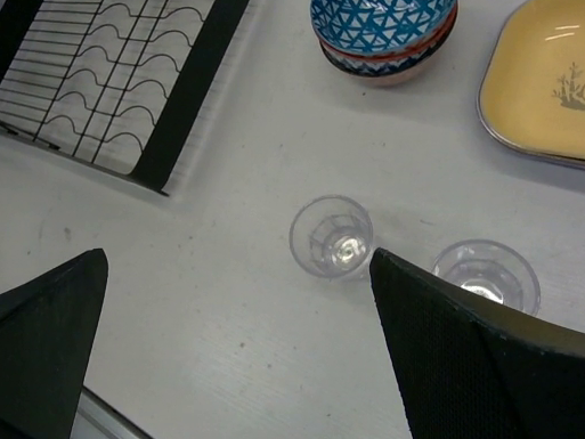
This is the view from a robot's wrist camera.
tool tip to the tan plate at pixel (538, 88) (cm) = 33
